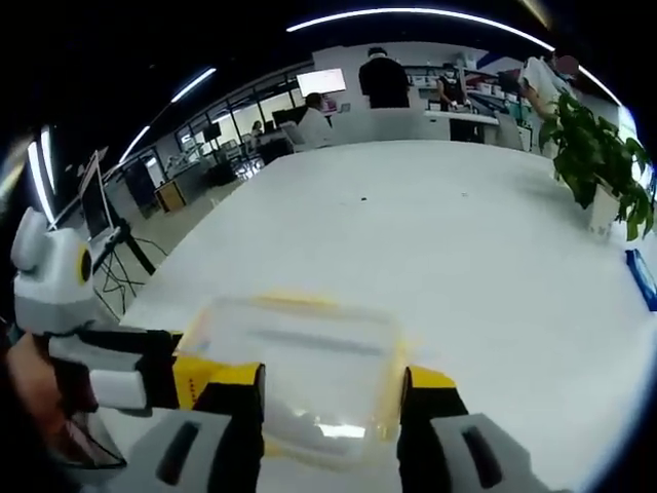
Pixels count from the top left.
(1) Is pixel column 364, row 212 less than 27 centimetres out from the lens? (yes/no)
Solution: No
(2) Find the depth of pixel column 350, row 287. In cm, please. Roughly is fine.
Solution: Roughly 26 centimetres
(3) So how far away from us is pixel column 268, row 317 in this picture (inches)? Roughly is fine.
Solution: Roughly 10 inches
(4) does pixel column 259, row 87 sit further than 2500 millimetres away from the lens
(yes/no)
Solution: Yes
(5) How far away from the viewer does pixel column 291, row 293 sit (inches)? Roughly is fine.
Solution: Roughly 11 inches
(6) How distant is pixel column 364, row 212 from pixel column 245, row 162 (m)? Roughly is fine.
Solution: Roughly 4.85 metres
